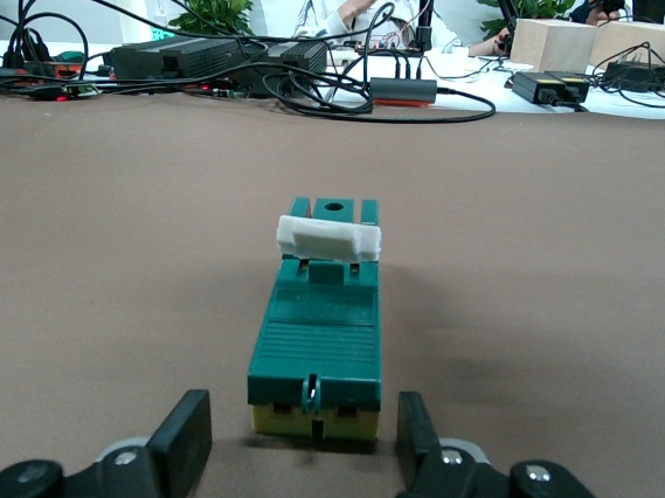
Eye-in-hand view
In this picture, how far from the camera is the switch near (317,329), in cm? 16.1
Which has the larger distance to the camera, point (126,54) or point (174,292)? point (126,54)
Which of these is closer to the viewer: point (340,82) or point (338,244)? point (338,244)
